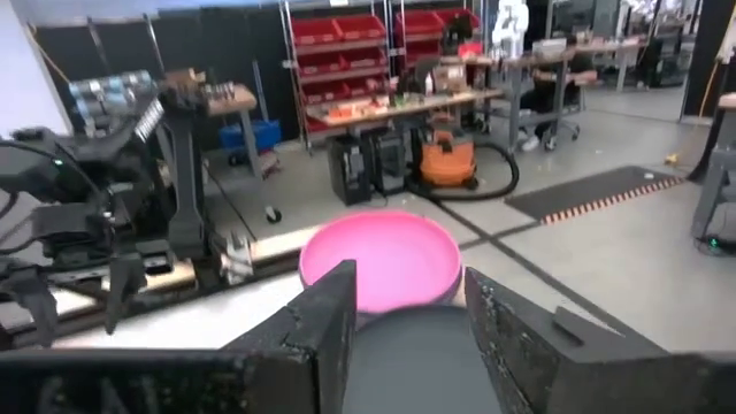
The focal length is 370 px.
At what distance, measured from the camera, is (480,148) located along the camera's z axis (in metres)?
3.883

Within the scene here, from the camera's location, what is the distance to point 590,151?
11.814 feet

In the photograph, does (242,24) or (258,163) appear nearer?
(258,163)

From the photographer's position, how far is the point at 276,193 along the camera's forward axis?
3342 mm

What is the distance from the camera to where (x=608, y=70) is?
225.35 inches

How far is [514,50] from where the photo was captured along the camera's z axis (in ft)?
10.613

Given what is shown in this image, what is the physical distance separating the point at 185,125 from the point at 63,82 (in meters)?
4.118

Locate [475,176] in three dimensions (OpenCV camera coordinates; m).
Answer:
(0.912, -0.279, 3.208)

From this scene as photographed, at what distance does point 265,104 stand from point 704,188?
3.832 metres

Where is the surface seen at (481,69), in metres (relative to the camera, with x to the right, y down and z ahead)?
(1.106, -1.378, 3.677)

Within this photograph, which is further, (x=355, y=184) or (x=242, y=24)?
(x=242, y=24)

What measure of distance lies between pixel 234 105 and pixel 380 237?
7.760ft

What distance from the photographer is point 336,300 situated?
0.255 ft

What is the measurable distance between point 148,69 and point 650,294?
4.487 metres

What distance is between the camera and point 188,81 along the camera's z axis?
293.7 cm

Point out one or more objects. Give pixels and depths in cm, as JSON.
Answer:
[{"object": "magenta plate", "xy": [385, 267], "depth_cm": 48.1}, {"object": "dark plate", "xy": [409, 344], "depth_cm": 35.5}]

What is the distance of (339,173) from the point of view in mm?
3105

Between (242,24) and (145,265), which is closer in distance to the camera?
(145,265)
